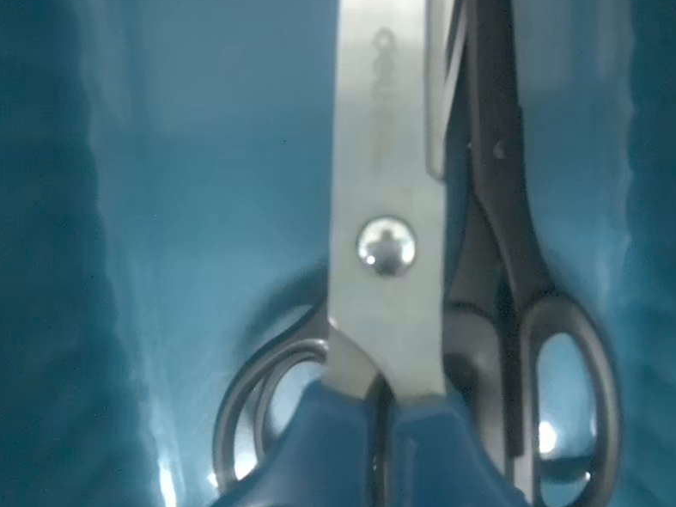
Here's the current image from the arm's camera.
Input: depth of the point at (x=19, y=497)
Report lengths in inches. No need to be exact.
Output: Its depth is about 5 in.
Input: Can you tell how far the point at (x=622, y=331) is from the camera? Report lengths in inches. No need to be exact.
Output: Roughly 6 in.
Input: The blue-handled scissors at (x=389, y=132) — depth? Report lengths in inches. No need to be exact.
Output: About 3 in from the camera.
